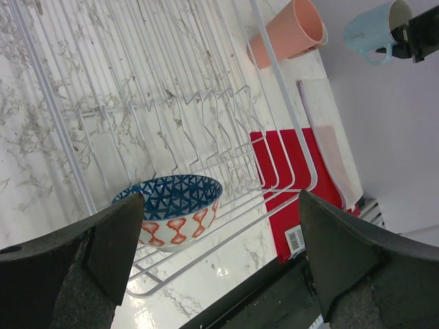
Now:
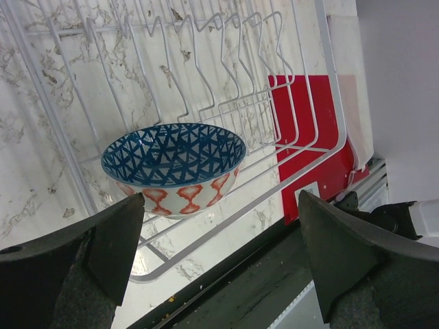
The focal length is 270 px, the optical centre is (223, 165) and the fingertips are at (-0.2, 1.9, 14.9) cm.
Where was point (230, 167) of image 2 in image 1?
[208, 203]
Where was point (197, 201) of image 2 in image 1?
[183, 231]
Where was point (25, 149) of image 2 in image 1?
[52, 202]
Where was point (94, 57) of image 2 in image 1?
[106, 130]
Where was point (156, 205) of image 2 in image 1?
[152, 237]
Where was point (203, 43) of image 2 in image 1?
[192, 112]
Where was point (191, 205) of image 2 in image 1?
[179, 236]
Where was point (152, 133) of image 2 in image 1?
[151, 184]
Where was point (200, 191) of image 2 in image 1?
[185, 223]
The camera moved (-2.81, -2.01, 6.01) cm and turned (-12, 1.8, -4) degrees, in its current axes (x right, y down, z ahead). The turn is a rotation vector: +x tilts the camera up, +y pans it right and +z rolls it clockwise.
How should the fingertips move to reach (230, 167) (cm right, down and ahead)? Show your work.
In image 1: (208, 203)
Lens distortion: small
Without the rotation = (208, 203) rotated by (12, -1.8, 4) degrees = (199, 145)
Disparity in x = 199 - 230 = -31 px
Pixels from centre = 199 - 223 = -24 px
Depth = (focal length * move right - pixels from centre * move ahead) / disparity = (270 * (-2.81) - (-24) * 6.01) / (-31) = (-758.7 - (-144.24)) / (-31) = -614.46 / (-31) = 19.8 cm
Right of the camera = (x - centre x) * depth / focal length = (230 - 223) * 19.8 / 270 = 0.5 cm
Down from the camera = (y - centre y) * depth / focal length = (167 - 165) * 19.8 / 270 = 0.1 cm
Offset = (right, down, depth) - fingertips = (0.5, 0.1, 19.8) - (-0.2, 1.9, 14.9) = (0.7, -1.8, 4.9) cm
Between the fingers? no
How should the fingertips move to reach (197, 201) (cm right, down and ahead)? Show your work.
In image 1: (183, 231)
Lens distortion: small
Without the rotation = (183, 231) rotated by (12, -1.8, 4) degrees = (173, 170)
Disparity in y = 170 - 201 = -31 px
Pixels from centre = 170 - 165 = 5 px
Depth = (focal length * move down - pixels from centre * move ahead) / disparity = (270 * (-2.01) - 5 * 6.01) / (-31) = (-542.7 - 30.05) / (-31) = -572.75 / (-31) = 18.5 cm
Right of the camera = (x - centre x) * depth / focal length = (197 - 223) * 18.5 / 270 = -1.8 cm
Down from the camera = (y - centre y) * depth / focal length = (201 - 165) * 18.5 / 270 = 2.5 cm
Offset = (right, down, depth) - fingertips = (-1.8, 2.5, 18.5) - (-0.2, 1.9, 14.9) = (-1.6, 0.6, 3.6) cm
Between the fingers? no
